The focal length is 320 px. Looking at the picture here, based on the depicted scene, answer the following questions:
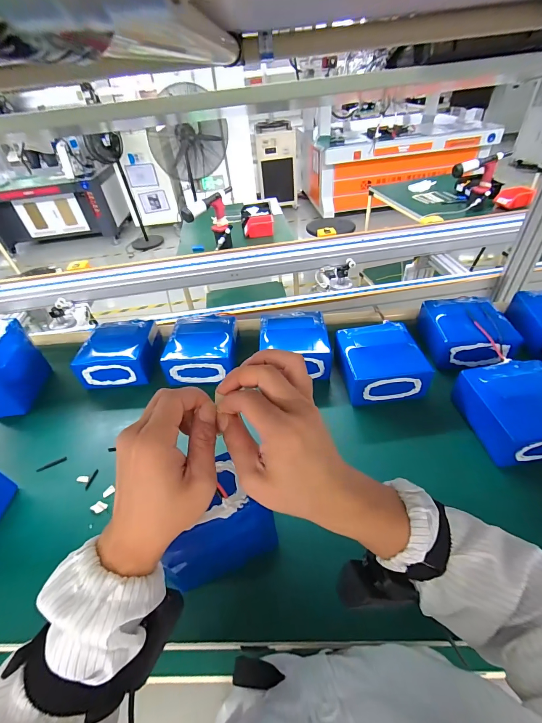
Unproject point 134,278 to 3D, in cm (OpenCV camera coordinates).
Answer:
(-63.4, -38.7, 148.5)

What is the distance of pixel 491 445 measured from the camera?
50.3 cm

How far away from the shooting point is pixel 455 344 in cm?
60.3

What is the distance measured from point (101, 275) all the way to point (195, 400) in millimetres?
1547

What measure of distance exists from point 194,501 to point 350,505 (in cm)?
11.7

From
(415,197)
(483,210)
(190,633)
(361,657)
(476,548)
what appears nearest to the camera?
(476,548)

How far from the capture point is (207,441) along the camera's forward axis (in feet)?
0.805

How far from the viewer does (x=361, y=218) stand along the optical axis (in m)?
2.055

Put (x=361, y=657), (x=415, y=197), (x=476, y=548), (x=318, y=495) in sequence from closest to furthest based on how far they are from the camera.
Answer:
1. (x=318, y=495)
2. (x=476, y=548)
3. (x=361, y=657)
4. (x=415, y=197)

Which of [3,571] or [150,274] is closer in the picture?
[3,571]

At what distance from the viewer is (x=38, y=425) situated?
656 millimetres

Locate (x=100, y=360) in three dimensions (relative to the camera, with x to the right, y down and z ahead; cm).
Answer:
(-35.3, -0.3, 66.2)

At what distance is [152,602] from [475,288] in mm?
1200

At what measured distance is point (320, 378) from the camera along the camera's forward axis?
633mm

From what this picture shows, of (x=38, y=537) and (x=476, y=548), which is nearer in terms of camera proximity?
(x=476, y=548)

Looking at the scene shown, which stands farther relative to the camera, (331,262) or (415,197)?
(415,197)

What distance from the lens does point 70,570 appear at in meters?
0.227

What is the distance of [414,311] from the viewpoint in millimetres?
757

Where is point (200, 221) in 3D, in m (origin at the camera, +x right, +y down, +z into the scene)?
(-0.385, -0.762, 1.731)

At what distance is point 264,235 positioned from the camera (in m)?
1.525

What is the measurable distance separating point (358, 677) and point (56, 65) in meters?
0.989

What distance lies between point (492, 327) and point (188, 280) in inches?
51.63

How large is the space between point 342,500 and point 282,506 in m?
0.046
